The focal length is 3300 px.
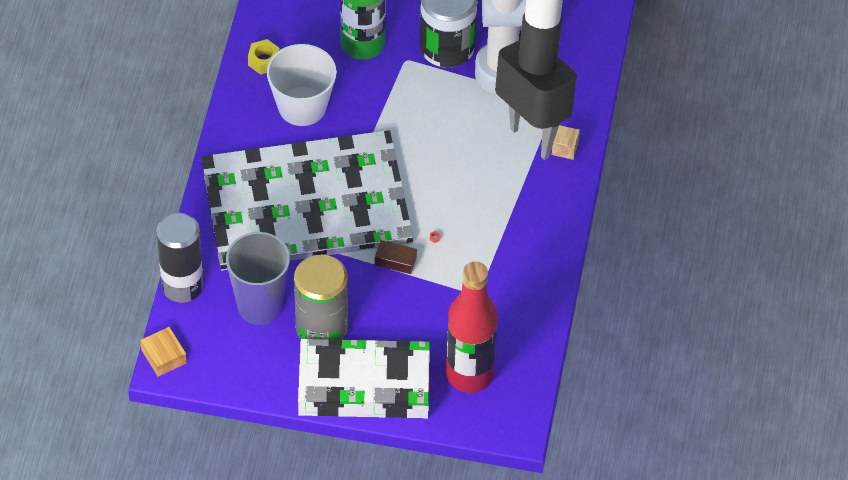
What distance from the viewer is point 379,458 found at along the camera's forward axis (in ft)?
16.75

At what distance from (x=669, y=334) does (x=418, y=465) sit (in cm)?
46.7

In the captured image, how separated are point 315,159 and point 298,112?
0.07 m

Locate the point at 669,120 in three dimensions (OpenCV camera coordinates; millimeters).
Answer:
(407, -198, 5473)

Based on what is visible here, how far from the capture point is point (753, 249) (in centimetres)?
533.3

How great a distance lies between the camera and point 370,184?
4276mm

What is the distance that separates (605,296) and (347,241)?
3.691 ft

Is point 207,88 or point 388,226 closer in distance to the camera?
point 388,226

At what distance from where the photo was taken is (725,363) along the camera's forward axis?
17.102 ft

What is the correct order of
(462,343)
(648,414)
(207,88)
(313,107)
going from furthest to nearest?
(207,88), (648,414), (313,107), (462,343)

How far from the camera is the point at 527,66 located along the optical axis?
3.79 meters

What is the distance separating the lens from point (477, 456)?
4.09 meters

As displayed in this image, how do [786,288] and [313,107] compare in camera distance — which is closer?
[313,107]

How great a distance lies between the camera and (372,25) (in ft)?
14.27

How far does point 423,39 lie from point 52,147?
121.6 centimetres

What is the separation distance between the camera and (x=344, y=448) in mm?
5116

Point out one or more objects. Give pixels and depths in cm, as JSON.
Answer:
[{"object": "can", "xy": [321, 298], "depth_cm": 405.5}, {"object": "book", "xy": [310, 195], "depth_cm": 426.5}]

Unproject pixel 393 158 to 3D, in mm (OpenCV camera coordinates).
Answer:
(-40, -106, 4300)
